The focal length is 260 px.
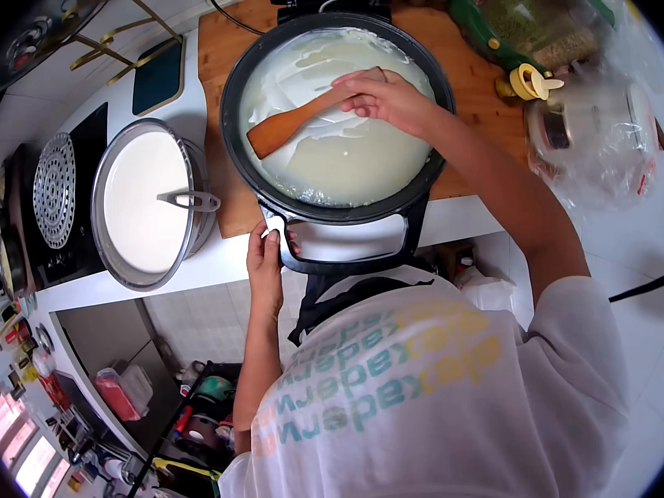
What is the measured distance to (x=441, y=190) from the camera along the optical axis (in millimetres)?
410

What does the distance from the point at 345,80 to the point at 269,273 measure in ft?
0.857

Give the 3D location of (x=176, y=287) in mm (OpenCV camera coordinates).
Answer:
(-352, 84, 497)

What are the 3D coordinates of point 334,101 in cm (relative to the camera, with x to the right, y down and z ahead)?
(0.2, -18.0, 27.5)

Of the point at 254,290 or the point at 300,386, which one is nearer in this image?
the point at 300,386

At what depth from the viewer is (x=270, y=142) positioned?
32.8cm

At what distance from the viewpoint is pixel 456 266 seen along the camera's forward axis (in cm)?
98.3

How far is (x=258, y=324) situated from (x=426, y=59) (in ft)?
1.533

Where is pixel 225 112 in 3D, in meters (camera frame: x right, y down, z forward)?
(-0.155, -0.198, 0.308)

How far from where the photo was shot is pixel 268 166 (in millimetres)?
356

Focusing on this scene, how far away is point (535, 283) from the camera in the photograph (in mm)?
203

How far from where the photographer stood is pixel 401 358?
0.172 m

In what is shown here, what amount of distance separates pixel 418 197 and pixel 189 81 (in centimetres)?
50.8

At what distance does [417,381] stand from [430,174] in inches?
11.02

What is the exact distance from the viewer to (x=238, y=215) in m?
0.409

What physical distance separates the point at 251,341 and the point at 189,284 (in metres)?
0.278

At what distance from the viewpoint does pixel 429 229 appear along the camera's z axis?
0.479 metres

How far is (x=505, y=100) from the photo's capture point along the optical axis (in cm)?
36.3

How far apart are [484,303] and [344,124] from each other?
744 millimetres
